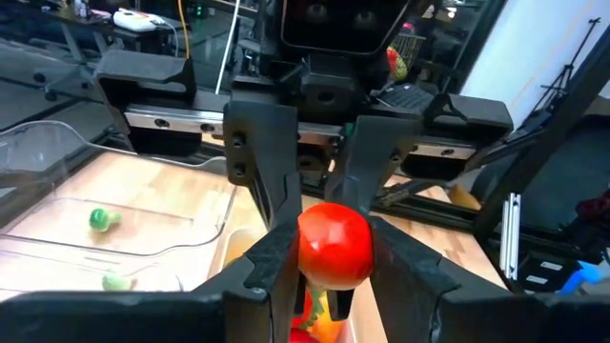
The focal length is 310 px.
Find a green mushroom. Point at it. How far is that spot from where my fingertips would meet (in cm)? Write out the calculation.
Where the fingertips would meet: pixel (336, 228), depth ≈ 11.0 cm
Green mushroom: pixel (105, 218), depth ≈ 37.6 cm
Ahead = object depth - fingertip depth = 37.6 - 11.0 = 26.6 cm
Right of the fingertips ≈ -25.9 cm
Down from the fingertips ≈ 3.5 cm
Straight-line distance = sqrt(ahead^2 + right^2 + down^2) = sqrt(26.6^2 + (-25.9)^2 + 3.5^2) = 37.3 cm
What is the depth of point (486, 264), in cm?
54.4
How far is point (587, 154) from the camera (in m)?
0.998
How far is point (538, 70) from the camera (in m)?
2.577
